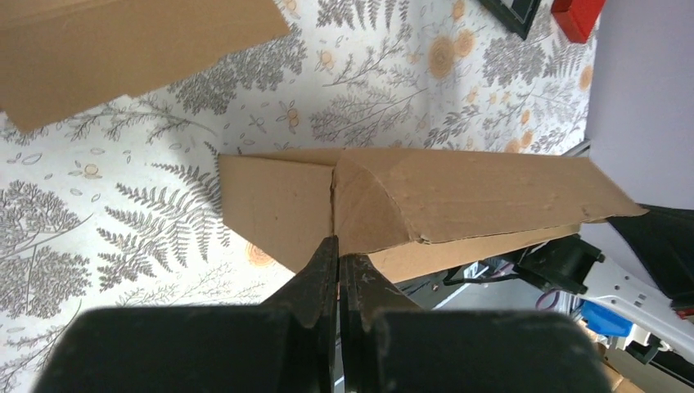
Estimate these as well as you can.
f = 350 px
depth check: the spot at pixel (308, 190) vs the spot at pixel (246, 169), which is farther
The spot at pixel (246, 169)
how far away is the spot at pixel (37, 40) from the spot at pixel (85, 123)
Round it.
6 cm
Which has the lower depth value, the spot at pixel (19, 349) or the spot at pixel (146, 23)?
The spot at pixel (146, 23)
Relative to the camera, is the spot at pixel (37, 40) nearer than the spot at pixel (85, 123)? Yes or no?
Yes
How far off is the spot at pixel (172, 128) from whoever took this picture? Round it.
27 cm
